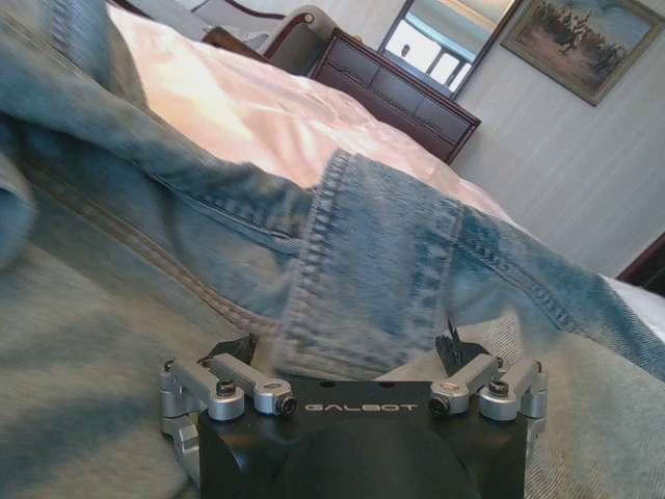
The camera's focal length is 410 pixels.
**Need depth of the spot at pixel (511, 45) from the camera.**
2.874 meters

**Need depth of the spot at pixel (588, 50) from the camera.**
2.770 meters

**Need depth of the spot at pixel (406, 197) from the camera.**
0.219 meters

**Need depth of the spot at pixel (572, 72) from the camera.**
2.831 meters

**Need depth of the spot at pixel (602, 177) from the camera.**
2.966 meters

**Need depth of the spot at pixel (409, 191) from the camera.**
0.221 meters

